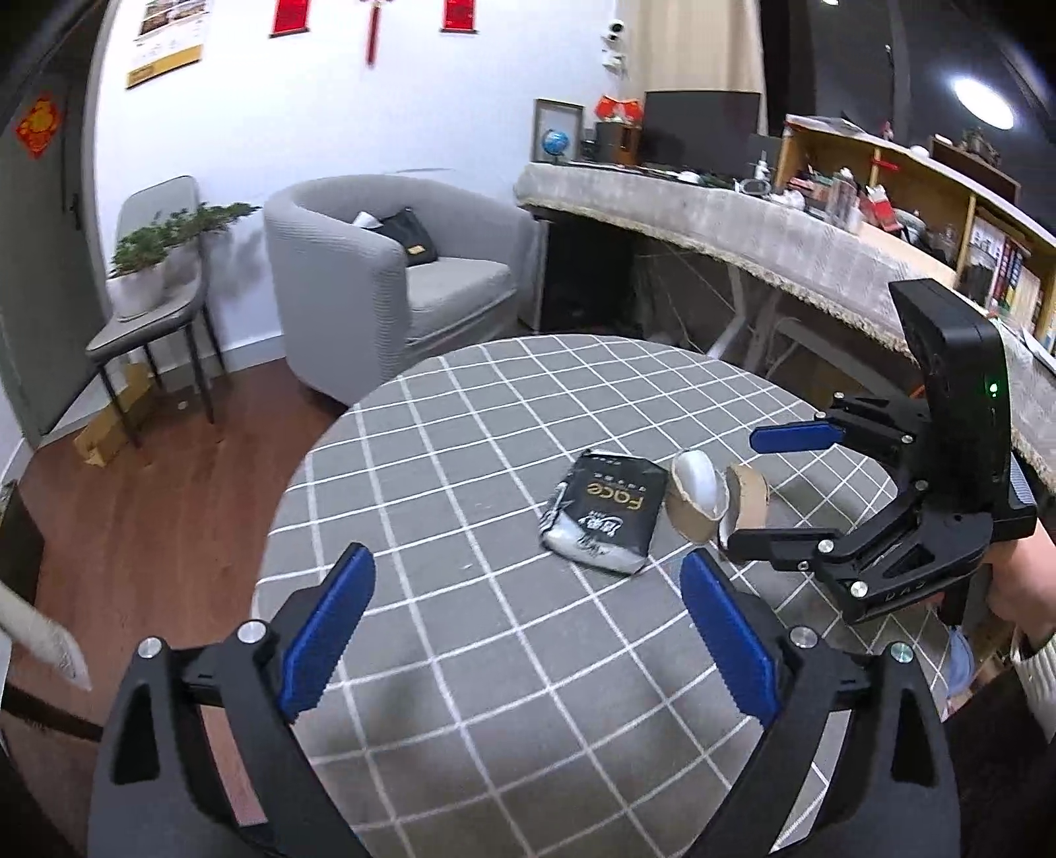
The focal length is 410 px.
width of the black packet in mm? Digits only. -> 56
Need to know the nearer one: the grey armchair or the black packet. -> black packet
